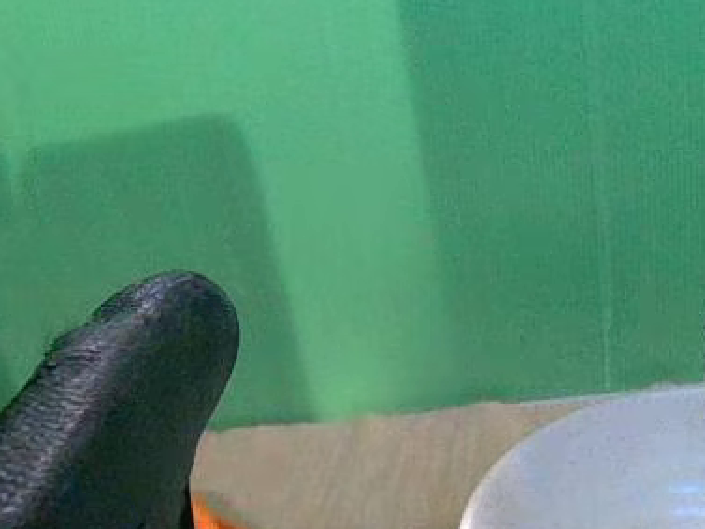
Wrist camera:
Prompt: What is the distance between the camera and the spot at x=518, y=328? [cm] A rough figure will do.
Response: Close to 39 centimeters.

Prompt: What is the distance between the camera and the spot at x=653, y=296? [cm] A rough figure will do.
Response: Close to 38 centimeters.

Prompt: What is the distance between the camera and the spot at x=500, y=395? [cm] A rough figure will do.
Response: Close to 41 centimeters.

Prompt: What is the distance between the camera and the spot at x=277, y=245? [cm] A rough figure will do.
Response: Close to 39 centimeters.

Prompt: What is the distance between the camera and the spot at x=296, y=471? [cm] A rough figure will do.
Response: Close to 39 centimeters.

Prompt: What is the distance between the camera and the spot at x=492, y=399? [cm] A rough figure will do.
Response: Close to 41 centimeters.

